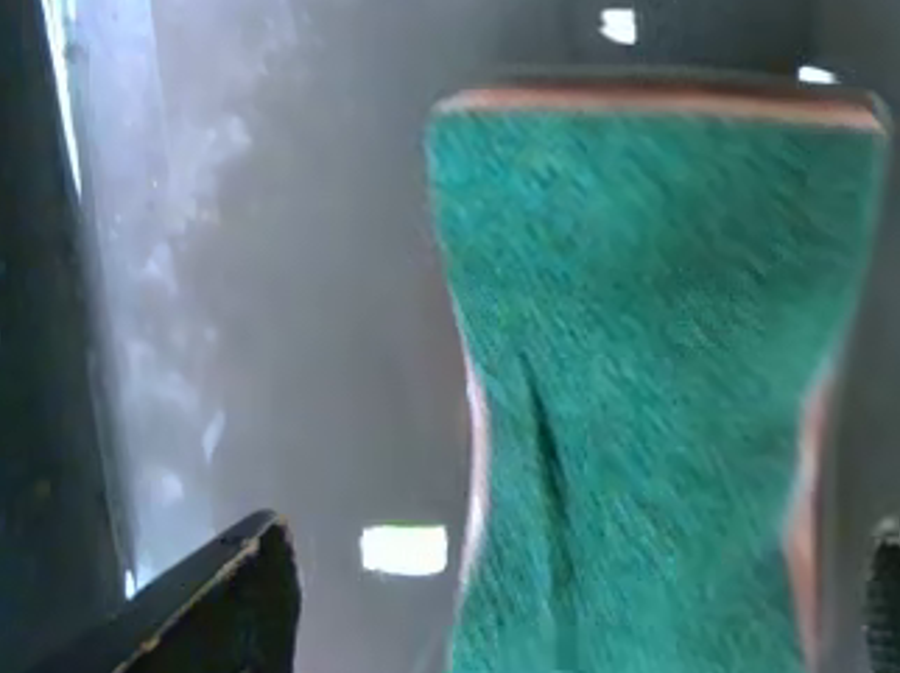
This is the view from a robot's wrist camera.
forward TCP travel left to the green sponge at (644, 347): 2.5 centimetres.
